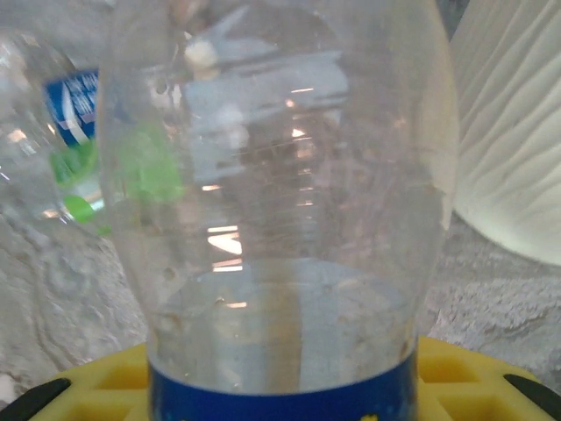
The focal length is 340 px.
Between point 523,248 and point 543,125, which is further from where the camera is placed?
point 523,248

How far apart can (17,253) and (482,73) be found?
0.342 m

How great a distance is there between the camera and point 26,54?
11.04 inches

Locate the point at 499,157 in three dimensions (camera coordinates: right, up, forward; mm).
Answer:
(127, 31, 198)

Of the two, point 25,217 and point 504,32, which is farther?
point 25,217

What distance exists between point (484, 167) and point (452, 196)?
0.203ft

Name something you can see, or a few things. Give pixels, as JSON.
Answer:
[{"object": "clear plastic bottle", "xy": [280, 203]}]

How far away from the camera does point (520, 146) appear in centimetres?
18.2

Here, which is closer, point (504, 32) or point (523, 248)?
point (504, 32)

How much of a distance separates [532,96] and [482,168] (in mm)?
62

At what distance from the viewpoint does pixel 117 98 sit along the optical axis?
0.829 feet

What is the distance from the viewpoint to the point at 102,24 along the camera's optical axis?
14.16 inches

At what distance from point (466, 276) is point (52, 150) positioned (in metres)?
0.328

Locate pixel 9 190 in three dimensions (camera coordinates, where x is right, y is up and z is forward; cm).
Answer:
(-22.8, 1.7, 28.3)

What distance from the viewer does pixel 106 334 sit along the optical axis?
0.792ft

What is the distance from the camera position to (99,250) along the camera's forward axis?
0.265m

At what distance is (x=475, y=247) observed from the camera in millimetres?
272

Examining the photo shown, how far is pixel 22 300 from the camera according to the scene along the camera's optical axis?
0.249m
